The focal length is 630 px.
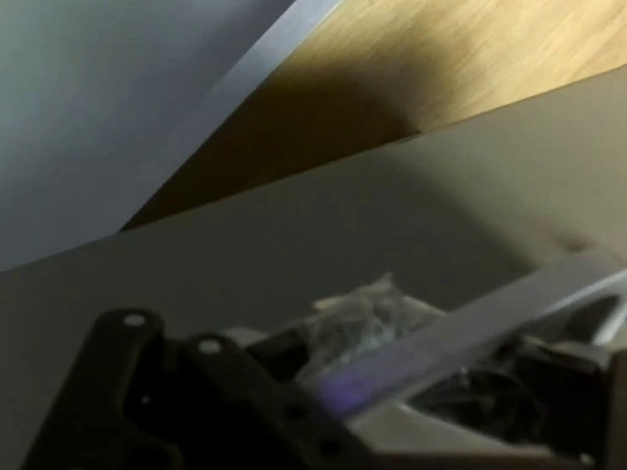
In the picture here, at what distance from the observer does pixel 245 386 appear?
0.10 meters

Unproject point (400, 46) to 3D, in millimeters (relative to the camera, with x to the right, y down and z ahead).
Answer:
(51, -114, 390)

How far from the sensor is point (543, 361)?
131 millimetres

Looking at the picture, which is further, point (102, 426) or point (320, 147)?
point (320, 147)

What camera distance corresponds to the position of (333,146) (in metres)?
0.41

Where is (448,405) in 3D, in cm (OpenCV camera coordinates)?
(2.8, 3.6, 13.6)

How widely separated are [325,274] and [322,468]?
114 mm

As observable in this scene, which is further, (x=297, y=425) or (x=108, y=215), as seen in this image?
(x=108, y=215)

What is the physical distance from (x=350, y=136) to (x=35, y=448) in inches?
13.66

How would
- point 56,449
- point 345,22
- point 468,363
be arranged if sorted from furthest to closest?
point 345,22, point 468,363, point 56,449

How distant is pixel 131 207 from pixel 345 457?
28.7cm

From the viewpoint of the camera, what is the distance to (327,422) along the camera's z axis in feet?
0.30

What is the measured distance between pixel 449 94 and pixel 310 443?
38.8 centimetres

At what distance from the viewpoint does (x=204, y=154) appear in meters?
0.36

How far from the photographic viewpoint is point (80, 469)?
3.29 inches

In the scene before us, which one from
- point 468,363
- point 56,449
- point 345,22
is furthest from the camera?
point 345,22

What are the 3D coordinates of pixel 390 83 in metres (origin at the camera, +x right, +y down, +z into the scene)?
(0.047, -0.095, 0.405)

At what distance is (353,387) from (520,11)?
395mm

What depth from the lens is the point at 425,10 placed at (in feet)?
1.26

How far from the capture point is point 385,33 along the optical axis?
0.38 meters

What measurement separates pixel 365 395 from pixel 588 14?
0.46 meters

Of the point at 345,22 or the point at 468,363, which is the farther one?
the point at 345,22

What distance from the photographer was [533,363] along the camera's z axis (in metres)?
0.12
